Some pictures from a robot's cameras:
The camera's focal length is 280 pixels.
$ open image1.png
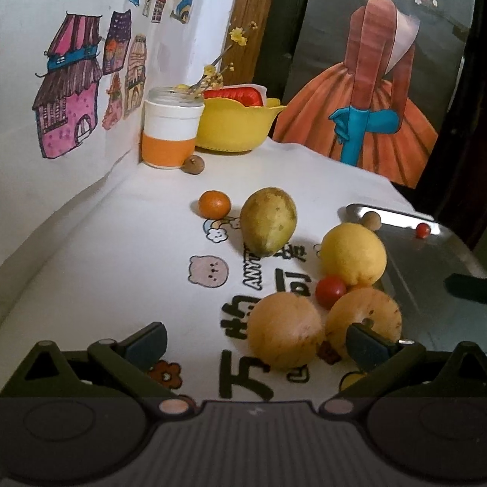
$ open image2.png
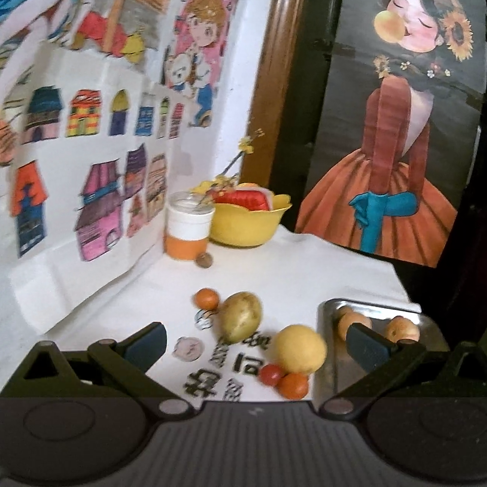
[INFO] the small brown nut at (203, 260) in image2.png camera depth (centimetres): 48
